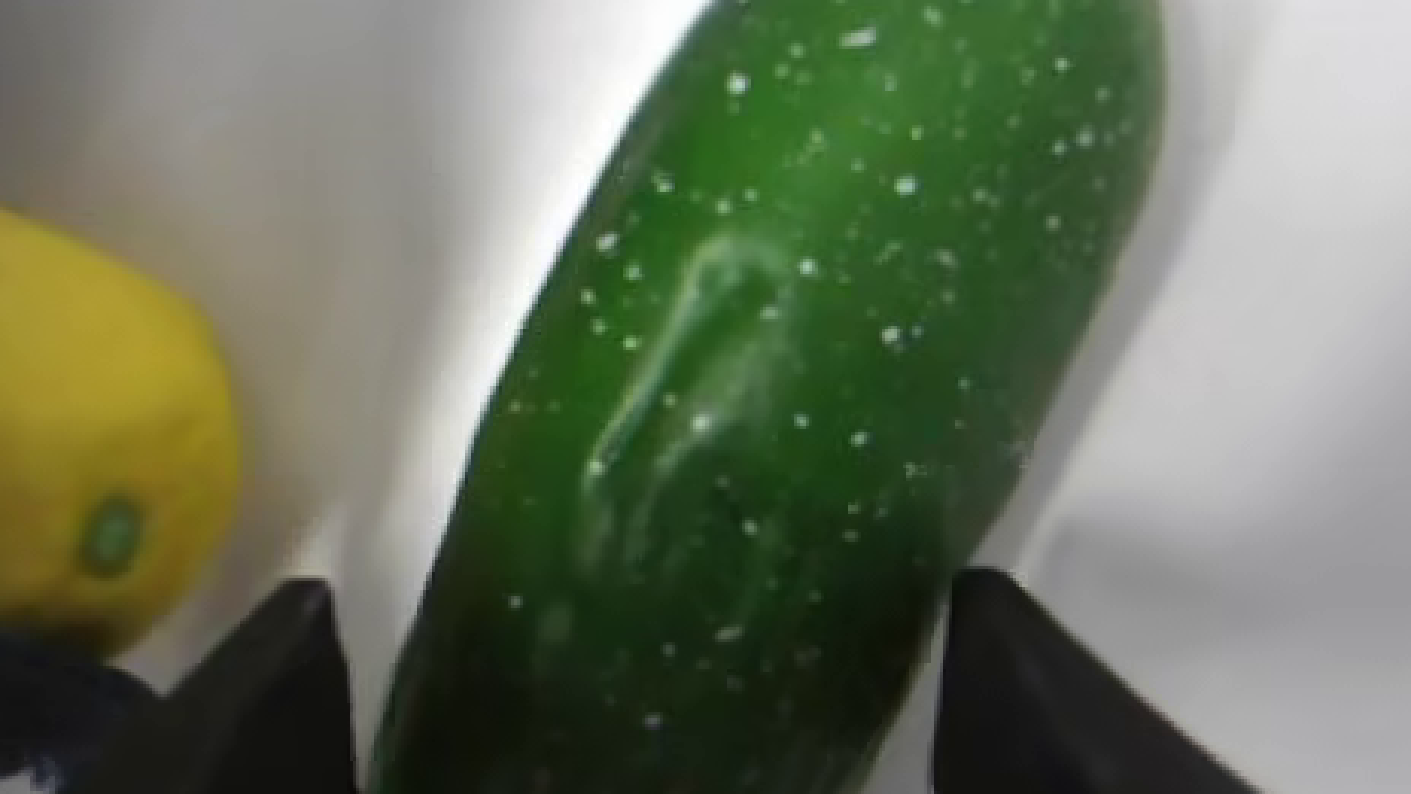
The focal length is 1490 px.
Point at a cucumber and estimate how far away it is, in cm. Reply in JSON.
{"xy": [792, 485], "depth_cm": 11.2}
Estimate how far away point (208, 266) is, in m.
0.174
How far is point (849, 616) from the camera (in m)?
0.116
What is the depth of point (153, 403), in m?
0.139
